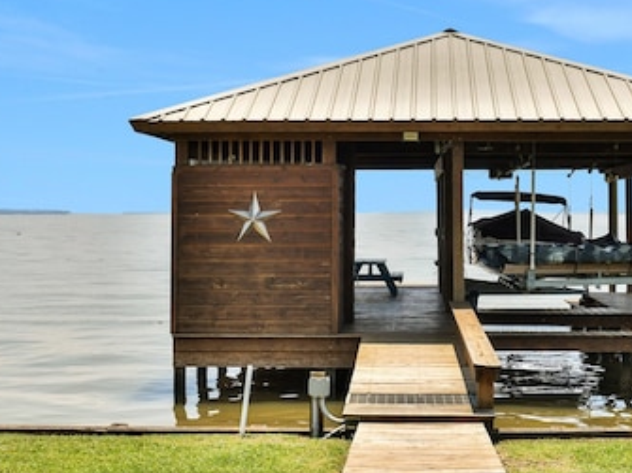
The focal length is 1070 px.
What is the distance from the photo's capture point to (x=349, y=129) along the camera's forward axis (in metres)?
15.5

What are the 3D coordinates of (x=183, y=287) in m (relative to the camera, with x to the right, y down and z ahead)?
(-1.96, 0.76, 16.09)

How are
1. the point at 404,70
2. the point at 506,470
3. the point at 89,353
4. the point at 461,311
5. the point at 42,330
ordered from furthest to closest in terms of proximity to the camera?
1. the point at 42,330
2. the point at 89,353
3. the point at 404,70
4. the point at 461,311
5. the point at 506,470

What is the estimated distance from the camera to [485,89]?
16.5 metres

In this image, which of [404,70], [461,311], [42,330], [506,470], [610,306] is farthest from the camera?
[42,330]

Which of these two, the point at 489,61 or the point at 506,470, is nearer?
the point at 506,470

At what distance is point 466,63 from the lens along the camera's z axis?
17.6 m

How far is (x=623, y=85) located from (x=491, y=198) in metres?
4.16

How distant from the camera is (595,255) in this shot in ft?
54.2

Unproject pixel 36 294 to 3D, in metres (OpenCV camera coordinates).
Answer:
(-11.23, 2.35, 44.07)

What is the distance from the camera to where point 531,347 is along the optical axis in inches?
637

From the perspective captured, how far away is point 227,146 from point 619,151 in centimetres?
807

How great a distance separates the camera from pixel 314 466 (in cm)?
1010

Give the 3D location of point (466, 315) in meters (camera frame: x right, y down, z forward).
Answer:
(2.04, 1.07, 14.35)

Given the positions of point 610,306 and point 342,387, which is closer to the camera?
point 342,387

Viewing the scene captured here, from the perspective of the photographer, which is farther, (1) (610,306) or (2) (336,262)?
(1) (610,306)

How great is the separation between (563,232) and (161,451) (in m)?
9.81

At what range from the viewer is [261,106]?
635 inches

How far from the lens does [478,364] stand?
38.5ft

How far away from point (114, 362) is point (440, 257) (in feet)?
24.3

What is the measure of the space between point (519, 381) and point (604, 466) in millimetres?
9921

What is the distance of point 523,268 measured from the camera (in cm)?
1650

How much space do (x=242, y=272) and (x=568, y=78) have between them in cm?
609
